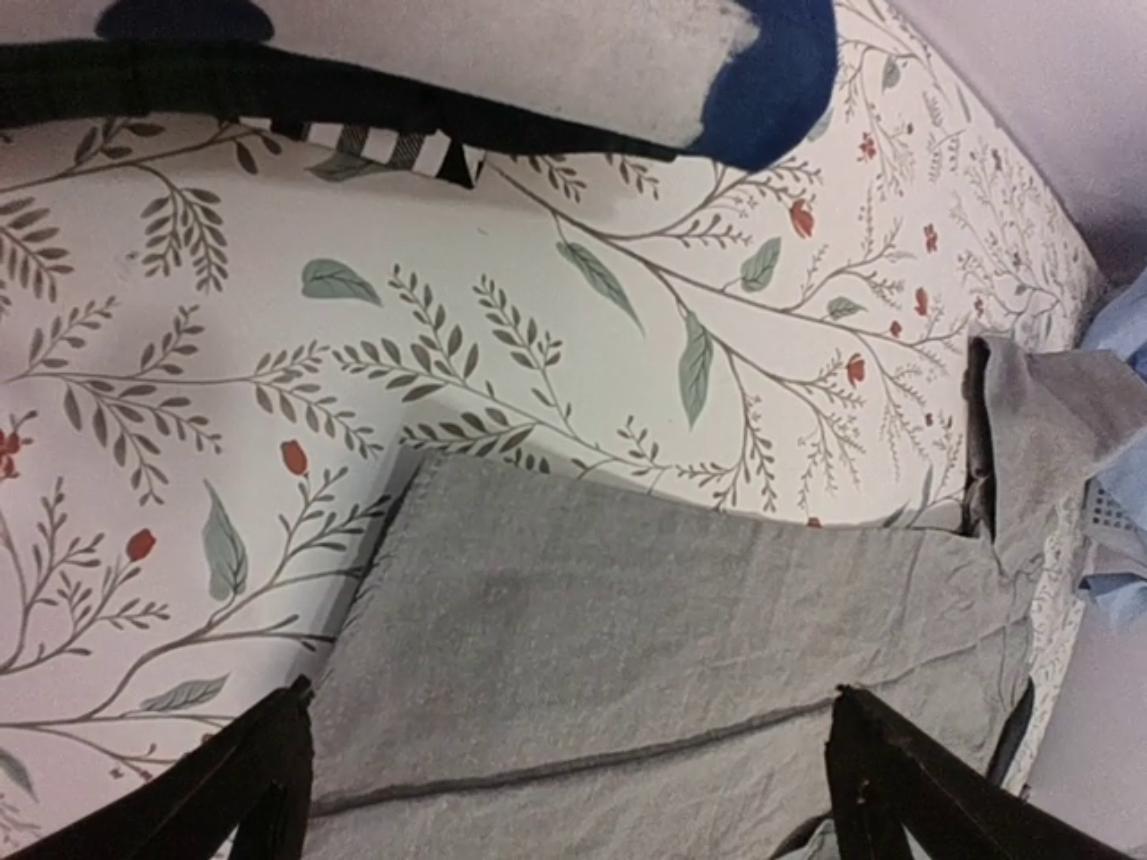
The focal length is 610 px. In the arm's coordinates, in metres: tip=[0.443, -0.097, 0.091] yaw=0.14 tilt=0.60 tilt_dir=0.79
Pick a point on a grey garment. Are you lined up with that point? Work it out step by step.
Grey garment: at (579, 670)
Where the gripper would land if lowered vertically: (428, 579)
Gap right in the picture: about 0.052 m
Gap up in the picture: about -0.045 m
Picture right, in the arm's axes = (cos(yaw), sin(yaw)) = (cos(0.14), sin(0.14)) = (0.990, 0.140)
Picture up, in the arm's axes = (-sin(yaw), cos(yaw)) = (-0.140, 0.990)
Move = gap right * picture right + gap up * picture up = 0.052 * (0.990, 0.140) + (-0.045) * (-0.140, 0.990) = (0.058, -0.037) m
New position = tip + move = (0.443, -0.097) + (0.058, -0.037) = (0.501, -0.134) m
Distance to move = sqrt(0.058^2 + (-0.037)^2) = 0.069 m
Lined up (within 0.02 m)? 0.069 >= 0.02, so no
